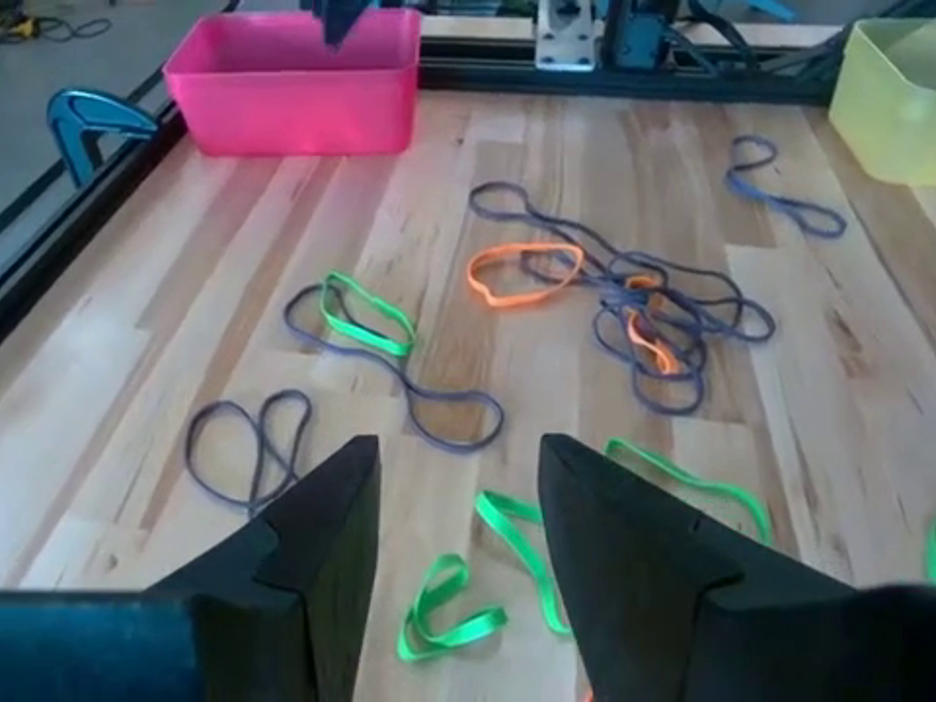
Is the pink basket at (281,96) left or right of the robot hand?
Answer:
left
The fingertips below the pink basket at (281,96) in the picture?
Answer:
yes
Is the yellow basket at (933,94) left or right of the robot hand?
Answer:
right
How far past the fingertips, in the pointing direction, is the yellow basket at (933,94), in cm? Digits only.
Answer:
31.7
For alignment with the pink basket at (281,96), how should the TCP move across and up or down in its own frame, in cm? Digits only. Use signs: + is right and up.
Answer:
-10.2, 7.6
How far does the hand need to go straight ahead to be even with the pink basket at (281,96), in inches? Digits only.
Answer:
15.2
